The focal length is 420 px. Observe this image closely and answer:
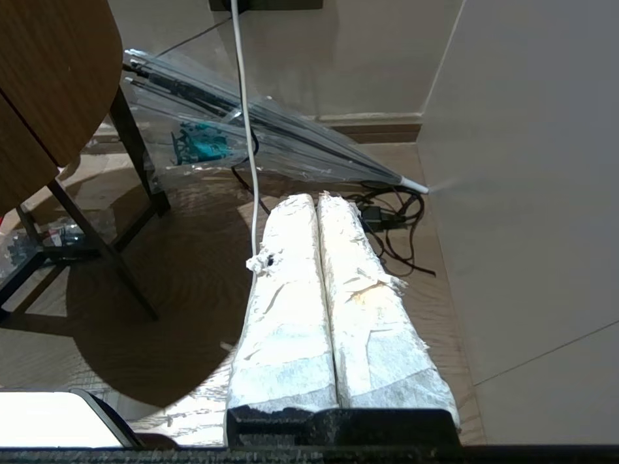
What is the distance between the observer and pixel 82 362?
26.49 inches

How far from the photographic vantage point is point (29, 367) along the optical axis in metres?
0.665

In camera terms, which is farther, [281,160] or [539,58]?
[281,160]

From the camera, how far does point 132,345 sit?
2.268 ft

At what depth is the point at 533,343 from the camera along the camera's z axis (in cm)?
49.9

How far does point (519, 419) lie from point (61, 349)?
695 mm

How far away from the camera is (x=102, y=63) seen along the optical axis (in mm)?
362

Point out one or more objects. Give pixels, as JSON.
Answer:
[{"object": "clear folded umbrella", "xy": [264, 138]}]

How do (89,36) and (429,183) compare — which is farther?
(429,183)

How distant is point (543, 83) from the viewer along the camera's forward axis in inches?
18.33

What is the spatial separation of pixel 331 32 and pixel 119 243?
51.8 centimetres

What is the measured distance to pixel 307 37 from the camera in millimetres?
689

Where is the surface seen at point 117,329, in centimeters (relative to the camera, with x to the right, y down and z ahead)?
(-33.2, 17.0, 70.5)

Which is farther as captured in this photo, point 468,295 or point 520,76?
point 468,295

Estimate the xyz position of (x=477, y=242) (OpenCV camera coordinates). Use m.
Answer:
(0.246, 0.016, 0.637)

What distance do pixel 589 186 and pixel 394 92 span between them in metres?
0.471

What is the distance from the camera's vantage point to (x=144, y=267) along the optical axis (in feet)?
2.510

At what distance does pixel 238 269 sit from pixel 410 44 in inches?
19.27
